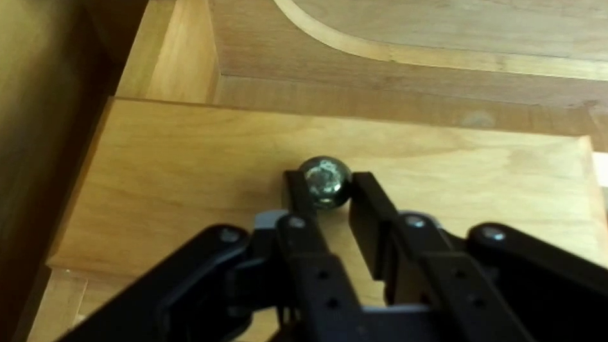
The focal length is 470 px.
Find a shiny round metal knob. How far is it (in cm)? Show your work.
Location: (325, 171)
Edge pixels: (318, 156), (340, 205)
Size in pixels = √((340 − 318)² + (205 − 156)²) = 54 px
True size ≈ 1.9 cm
Distance from the camera = focal length × true size ÷ size in pixels = 470 × 1.9 ÷ 54 = 16.5 cm
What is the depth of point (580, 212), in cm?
17.1
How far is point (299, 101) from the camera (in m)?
0.405
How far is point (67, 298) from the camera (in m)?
0.202
